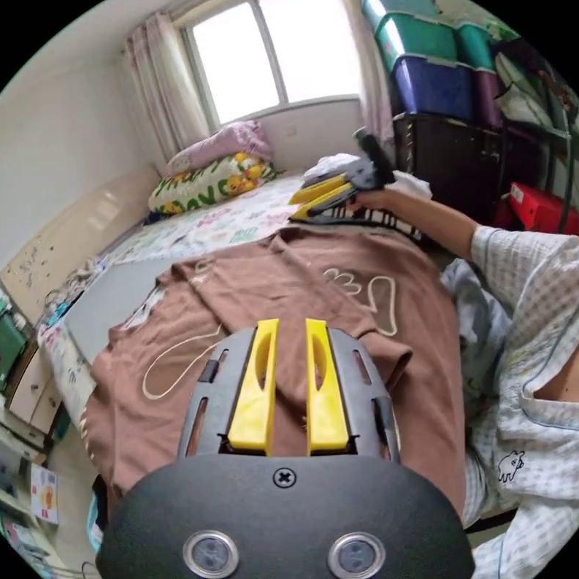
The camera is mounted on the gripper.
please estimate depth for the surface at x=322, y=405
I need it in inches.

2.7

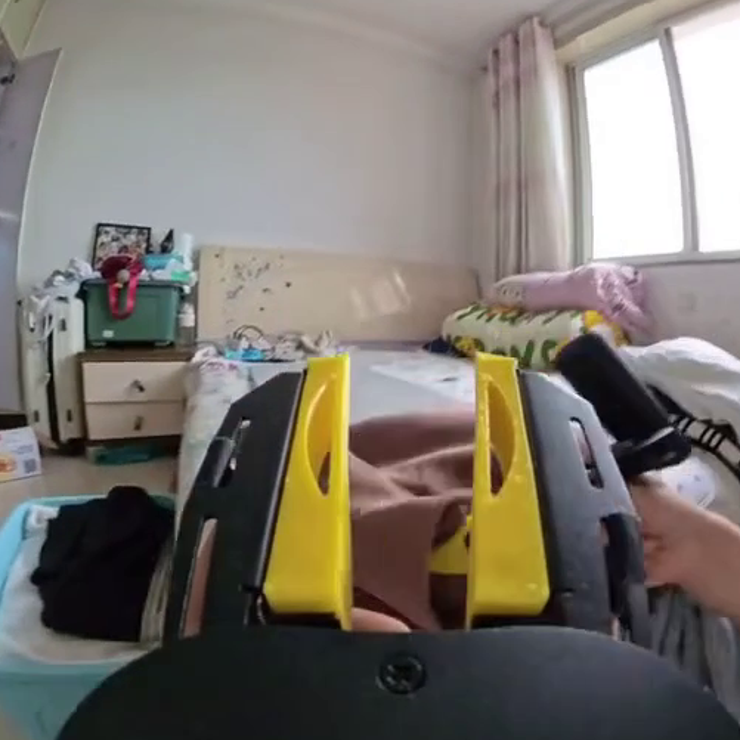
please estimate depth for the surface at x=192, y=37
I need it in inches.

89.7

